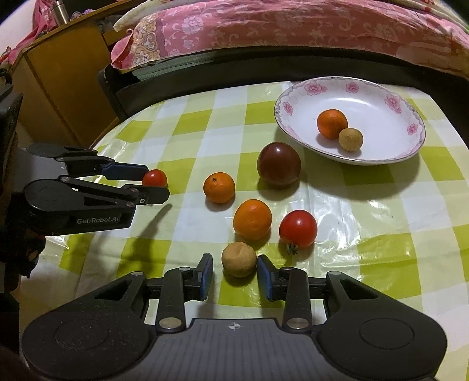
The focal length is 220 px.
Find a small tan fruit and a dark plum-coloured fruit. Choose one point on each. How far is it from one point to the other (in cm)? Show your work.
Small tan fruit: pixel (239, 258), depth ≈ 15.3 cm
Dark plum-coloured fruit: pixel (278, 163), depth ≈ 19.0 cm
Gap across the image ≈ 8.4 cm
Depth gap = 19.0 − 15.3 = 3.7 cm
Total distance = √(gap across the image² + depth gap²) = √(8.4² + 3.7²) = 9.2 cm
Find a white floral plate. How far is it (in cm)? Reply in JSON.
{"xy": [390, 152], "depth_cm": 18.6}
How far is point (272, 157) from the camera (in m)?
0.192
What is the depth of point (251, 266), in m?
0.157
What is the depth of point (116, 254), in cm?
20.7
